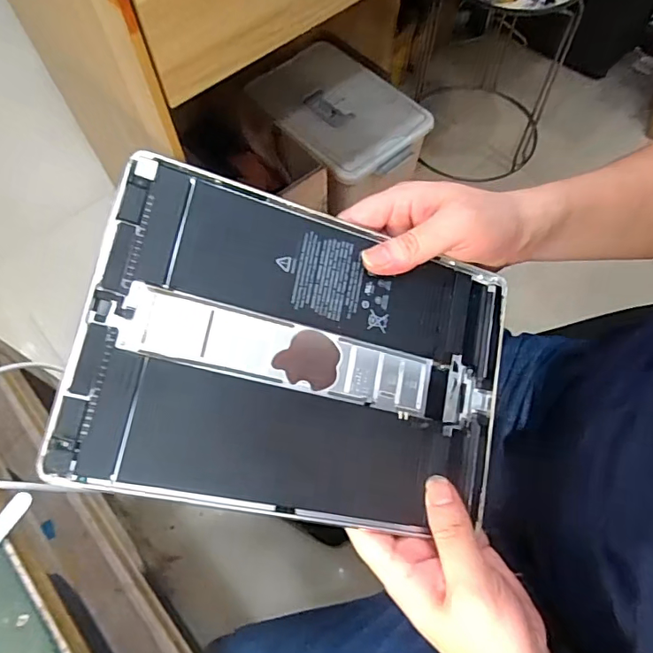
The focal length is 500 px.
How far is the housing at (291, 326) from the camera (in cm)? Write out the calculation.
Edges: (81, 313), (491, 435)
Physical size ≈ 24.7 cm
Apparent size = √((491 - 81)² + (435 - 313)²) = 428 px
Depth = focal length × physical size / apparent size = 500 × 24.7 / 428 = 28.9 cm
